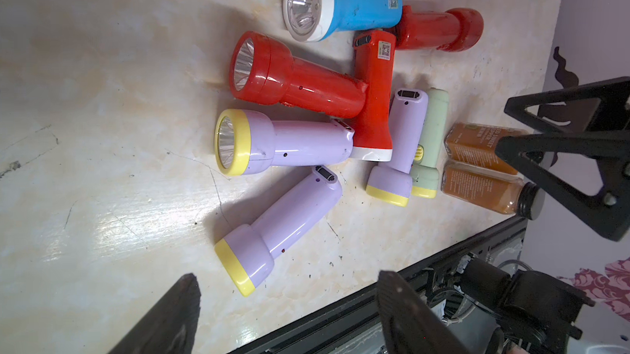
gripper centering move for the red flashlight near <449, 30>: right 17.8 cm, then up 6.8 cm
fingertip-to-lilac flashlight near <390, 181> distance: 20.9 cm
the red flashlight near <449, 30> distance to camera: 27.8 cm
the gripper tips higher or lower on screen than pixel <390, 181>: lower
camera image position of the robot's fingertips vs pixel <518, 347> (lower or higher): higher
